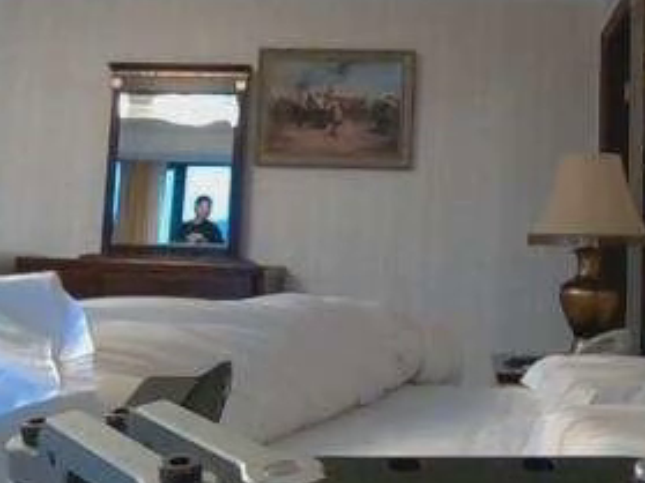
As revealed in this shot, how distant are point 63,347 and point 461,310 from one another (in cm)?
338.9

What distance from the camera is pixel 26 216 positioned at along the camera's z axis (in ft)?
15.69

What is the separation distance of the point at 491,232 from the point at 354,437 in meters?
2.80

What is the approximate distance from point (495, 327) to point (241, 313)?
281.9 cm

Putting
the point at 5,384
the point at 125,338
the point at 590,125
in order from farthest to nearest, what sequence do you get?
the point at 590,125 → the point at 125,338 → the point at 5,384

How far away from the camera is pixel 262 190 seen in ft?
15.10

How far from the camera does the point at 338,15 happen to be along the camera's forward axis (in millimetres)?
4568

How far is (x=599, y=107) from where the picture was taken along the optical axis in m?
4.36

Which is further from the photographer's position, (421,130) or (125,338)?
(421,130)

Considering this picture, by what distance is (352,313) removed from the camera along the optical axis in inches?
81.00

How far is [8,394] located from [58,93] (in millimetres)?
4015

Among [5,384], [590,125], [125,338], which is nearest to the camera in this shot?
[5,384]

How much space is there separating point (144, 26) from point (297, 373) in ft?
10.95

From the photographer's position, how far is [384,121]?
4.52m

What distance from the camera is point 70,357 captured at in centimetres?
115.7

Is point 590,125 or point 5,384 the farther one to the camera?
point 590,125

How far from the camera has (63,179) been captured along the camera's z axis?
187.28 inches

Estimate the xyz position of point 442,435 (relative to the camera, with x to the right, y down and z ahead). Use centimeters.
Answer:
(23.7, 37.6, 178.2)

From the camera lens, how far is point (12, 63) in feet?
15.81

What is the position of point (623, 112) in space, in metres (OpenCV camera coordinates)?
(1.410, -0.606, 4.108)

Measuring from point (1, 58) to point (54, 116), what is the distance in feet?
1.42

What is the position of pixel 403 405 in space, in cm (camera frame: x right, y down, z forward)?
(19.5, 38.7, 217.4)

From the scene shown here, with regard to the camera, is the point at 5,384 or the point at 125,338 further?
the point at 125,338
